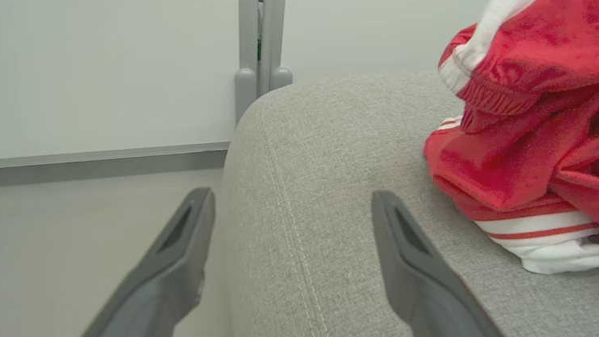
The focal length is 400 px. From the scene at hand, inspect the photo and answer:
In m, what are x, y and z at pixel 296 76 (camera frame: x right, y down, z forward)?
(-0.006, -0.170, 0.732)

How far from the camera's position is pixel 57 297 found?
560 millimetres

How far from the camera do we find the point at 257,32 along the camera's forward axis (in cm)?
66.8

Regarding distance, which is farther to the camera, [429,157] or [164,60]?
[164,60]

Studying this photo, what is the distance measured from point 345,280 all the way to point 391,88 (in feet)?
0.795

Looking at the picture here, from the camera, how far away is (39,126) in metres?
0.662

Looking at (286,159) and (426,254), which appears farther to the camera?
(286,159)

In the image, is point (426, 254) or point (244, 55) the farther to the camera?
point (244, 55)

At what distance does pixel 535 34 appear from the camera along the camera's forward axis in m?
0.191

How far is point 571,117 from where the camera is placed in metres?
0.192

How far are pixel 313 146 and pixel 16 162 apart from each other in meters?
0.636

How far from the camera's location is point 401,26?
2.364 feet

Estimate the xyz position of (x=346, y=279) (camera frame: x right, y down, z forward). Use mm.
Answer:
(28, 67, 240)

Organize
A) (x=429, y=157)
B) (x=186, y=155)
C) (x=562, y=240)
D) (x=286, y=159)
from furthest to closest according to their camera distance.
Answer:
(x=186, y=155) → (x=286, y=159) → (x=429, y=157) → (x=562, y=240)

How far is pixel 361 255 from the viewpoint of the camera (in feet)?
0.817

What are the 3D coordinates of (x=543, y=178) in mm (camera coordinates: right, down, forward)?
(122, 5, 202)

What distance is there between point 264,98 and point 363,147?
0.155 meters

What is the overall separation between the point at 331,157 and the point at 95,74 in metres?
0.503

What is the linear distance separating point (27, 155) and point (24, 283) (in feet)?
0.805

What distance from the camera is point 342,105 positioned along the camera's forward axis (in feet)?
1.260

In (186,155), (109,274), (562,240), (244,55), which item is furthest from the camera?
(186,155)

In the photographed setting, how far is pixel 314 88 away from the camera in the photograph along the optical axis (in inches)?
16.72

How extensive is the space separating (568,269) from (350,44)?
0.575 m
